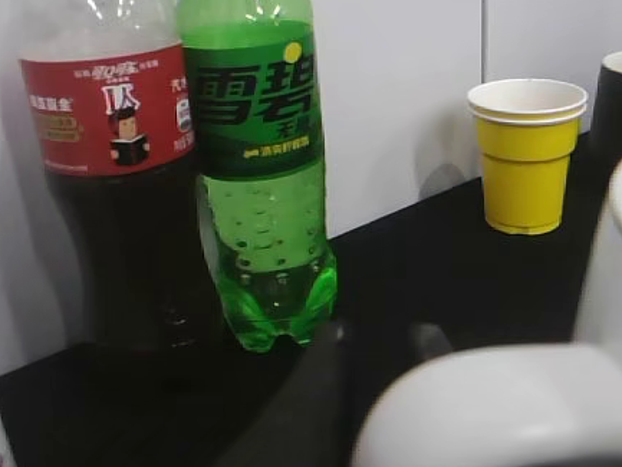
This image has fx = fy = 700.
The scene depth at the spot at pixel (532, 322) is 35 cm.
The scene depth at the spot at pixel (398, 186) is 48 cm.
The scene depth at the spot at pixel (127, 324) is 31 cm.
The scene depth at the spot at pixel (345, 266) is 42 cm.
The scene depth at the spot at pixel (112, 91) is 27 cm.
The scene depth at the spot at pixel (140, 331) is 31 cm.
The spot at pixel (424, 45) sits 46 cm from the camera.
